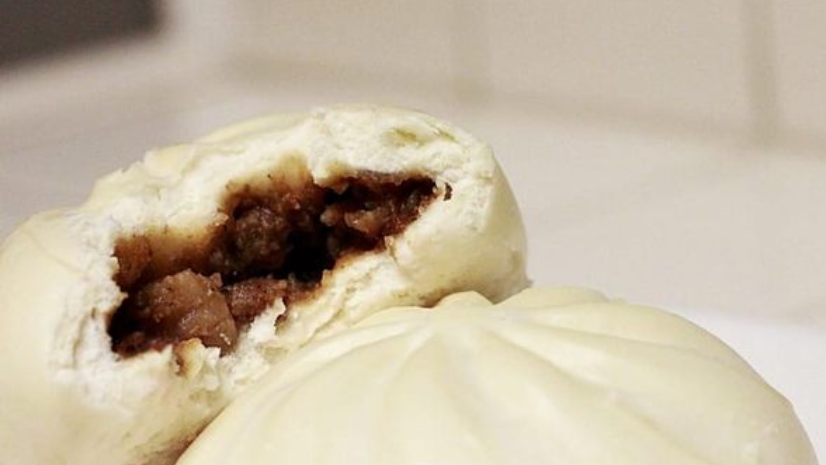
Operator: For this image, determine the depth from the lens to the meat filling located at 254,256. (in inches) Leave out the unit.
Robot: 16.0
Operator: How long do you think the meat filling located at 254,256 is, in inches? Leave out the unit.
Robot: 2.2
